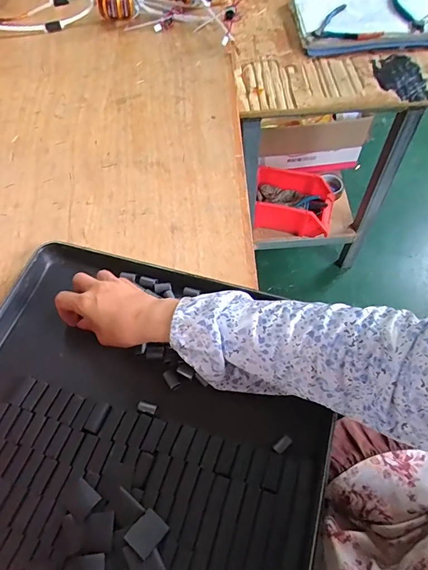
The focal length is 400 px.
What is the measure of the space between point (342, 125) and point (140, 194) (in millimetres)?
812

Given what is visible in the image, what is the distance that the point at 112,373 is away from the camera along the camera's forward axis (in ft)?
1.423

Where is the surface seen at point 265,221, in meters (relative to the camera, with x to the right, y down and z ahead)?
(0.158, -0.193, 1.210)

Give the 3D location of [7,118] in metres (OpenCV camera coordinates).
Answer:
(-0.362, -0.292, 0.693)

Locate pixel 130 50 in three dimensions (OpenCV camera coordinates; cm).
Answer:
(-16.6, -46.8, 78.8)

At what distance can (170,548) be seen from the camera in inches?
13.82

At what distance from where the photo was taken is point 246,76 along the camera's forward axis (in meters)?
0.829

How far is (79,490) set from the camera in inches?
14.64

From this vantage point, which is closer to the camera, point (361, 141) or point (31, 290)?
point (31, 290)

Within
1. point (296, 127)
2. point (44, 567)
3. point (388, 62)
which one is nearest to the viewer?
point (44, 567)

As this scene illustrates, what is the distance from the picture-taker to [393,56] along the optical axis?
82.6 centimetres

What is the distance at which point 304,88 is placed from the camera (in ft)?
2.610

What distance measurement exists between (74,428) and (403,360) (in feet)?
1.045

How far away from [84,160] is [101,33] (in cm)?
38.3

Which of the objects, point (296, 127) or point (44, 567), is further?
point (296, 127)

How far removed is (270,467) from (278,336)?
132mm

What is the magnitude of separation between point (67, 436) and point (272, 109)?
67.4 centimetres

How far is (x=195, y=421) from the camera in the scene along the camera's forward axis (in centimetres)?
40.3

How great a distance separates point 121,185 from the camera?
1.967ft

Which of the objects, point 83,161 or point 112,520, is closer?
point 112,520

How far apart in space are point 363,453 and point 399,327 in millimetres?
191

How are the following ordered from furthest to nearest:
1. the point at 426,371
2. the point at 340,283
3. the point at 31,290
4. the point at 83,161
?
the point at 340,283 → the point at 83,161 → the point at 31,290 → the point at 426,371

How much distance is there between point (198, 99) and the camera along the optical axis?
70.0cm
